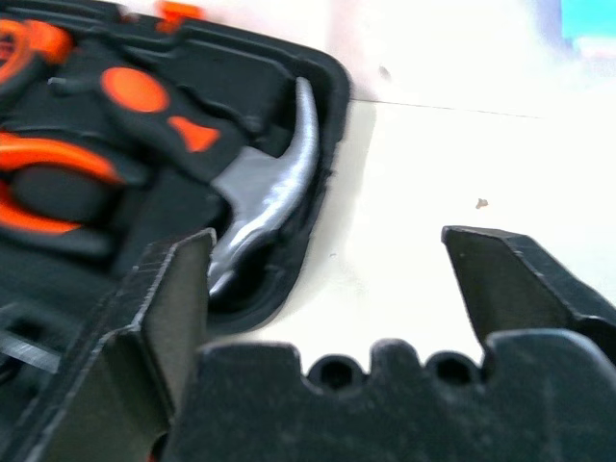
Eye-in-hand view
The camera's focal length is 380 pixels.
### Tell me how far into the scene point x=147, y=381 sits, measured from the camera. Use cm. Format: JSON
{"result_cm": 6}

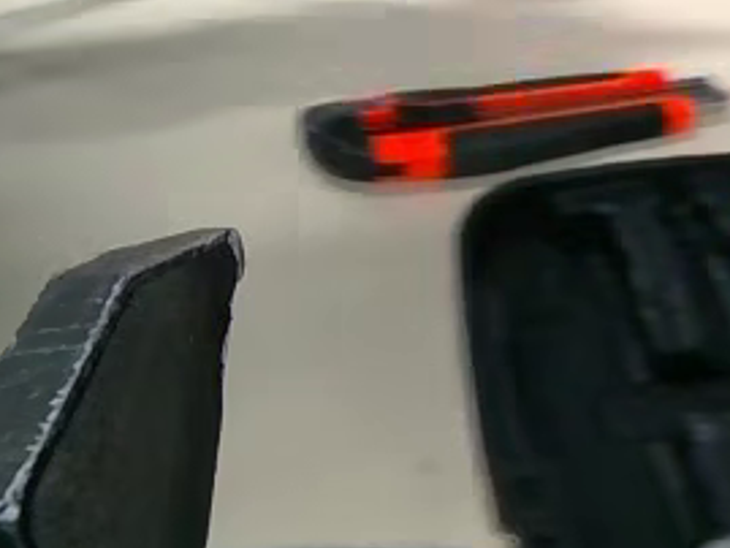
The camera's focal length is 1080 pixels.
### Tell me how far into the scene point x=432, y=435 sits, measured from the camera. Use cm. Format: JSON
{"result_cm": 28}

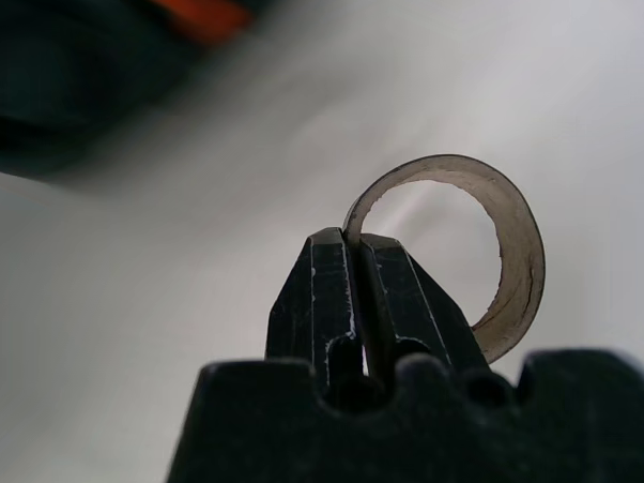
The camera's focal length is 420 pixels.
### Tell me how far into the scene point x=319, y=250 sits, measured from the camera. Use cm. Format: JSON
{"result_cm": 8}

